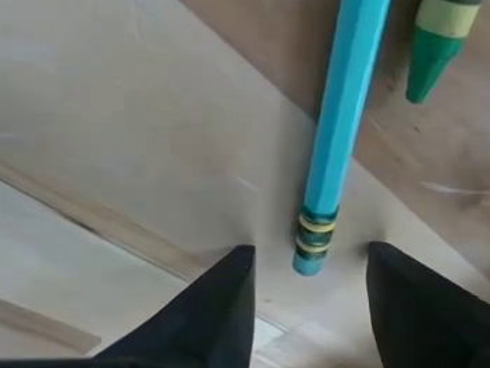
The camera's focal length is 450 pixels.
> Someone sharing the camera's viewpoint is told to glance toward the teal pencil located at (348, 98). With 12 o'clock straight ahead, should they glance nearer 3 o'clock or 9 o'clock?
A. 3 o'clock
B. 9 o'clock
A. 3 o'clock
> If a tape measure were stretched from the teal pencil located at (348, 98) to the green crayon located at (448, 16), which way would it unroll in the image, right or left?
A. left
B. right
B. right
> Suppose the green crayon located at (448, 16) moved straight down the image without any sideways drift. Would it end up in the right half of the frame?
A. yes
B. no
A. yes
